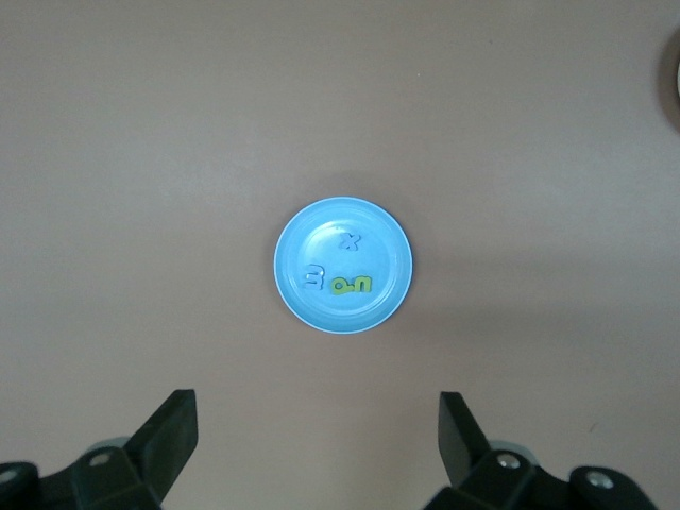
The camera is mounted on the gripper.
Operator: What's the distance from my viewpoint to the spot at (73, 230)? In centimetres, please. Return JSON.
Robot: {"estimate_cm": 62.5}
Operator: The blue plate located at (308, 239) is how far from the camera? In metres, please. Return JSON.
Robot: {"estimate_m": 0.612}
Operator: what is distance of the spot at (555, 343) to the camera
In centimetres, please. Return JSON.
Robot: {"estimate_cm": 62.6}
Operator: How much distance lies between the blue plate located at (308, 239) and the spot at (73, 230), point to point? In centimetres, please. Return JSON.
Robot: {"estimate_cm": 36.2}
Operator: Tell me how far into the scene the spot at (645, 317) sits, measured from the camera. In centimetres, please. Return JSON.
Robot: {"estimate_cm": 61.9}
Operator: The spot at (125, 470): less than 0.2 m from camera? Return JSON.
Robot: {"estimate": true}
